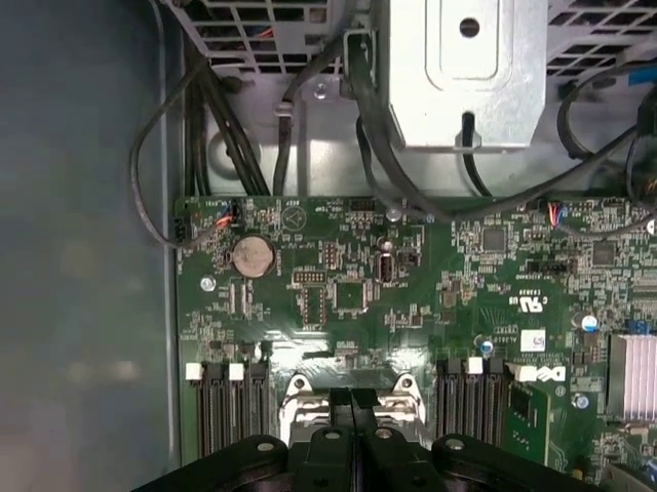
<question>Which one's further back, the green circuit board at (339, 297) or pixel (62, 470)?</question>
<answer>the green circuit board at (339, 297)</answer>
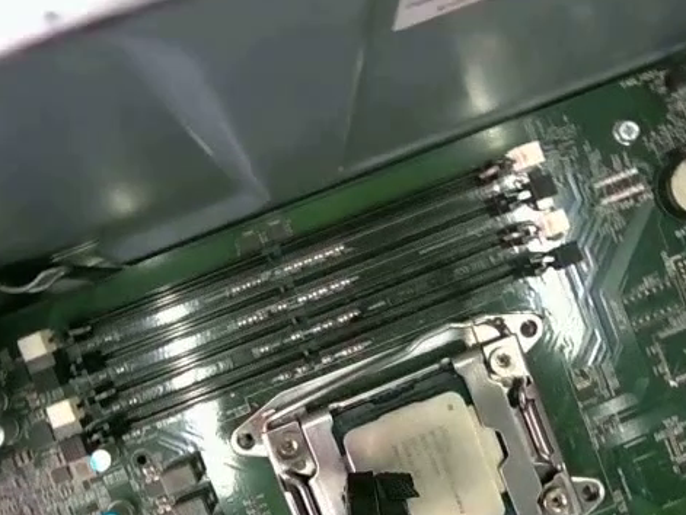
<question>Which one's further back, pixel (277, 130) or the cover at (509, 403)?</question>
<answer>the cover at (509, 403)</answer>
